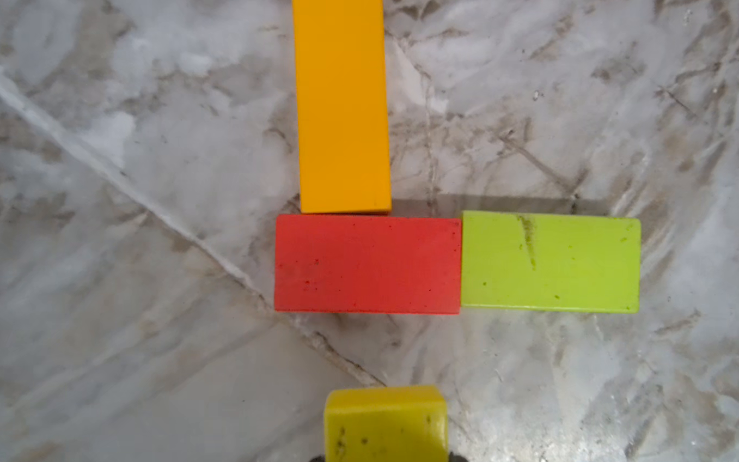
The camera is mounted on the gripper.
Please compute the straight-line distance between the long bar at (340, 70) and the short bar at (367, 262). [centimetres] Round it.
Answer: 6 cm.
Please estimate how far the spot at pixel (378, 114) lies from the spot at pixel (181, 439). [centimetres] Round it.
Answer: 13 cm.
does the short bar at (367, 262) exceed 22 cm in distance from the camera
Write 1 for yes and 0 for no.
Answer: 0
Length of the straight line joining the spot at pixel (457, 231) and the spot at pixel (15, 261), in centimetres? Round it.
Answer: 15 cm.
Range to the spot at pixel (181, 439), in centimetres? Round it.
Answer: 13 cm.
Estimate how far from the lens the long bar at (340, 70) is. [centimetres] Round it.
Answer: 13 cm.
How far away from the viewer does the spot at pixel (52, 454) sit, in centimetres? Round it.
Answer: 13 cm.
